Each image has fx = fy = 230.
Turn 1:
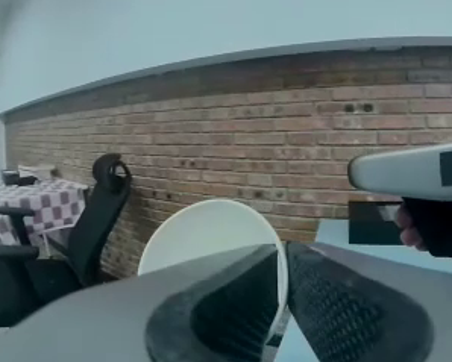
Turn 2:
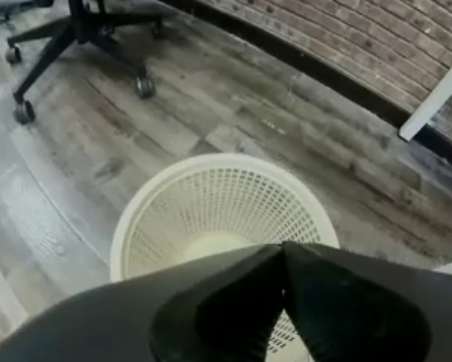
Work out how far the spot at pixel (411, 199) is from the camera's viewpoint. Its depth is about 639 mm.
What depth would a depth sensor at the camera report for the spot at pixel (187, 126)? Close to 678 mm.
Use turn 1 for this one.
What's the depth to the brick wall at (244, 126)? 965 mm, roughly.
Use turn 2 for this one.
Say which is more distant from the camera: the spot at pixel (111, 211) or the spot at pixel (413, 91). The spot at pixel (413, 91), I'd say.
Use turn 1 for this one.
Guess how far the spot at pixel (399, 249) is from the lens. It's 560 mm away.
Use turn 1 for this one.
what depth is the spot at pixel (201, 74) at Close to 1024 mm.
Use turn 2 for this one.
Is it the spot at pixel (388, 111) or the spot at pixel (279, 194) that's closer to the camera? The spot at pixel (279, 194) is closest.
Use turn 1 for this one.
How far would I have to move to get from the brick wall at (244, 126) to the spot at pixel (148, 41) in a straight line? Close to 640 mm.
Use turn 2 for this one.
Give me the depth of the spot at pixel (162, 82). It's about 757 mm away.
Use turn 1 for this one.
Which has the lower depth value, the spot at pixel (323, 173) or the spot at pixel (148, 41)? The spot at pixel (323, 173) is closer.
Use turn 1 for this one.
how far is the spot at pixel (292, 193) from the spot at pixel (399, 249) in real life approx 462 mm
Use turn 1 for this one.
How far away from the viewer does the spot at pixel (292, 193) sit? Somewhere near 923 mm.
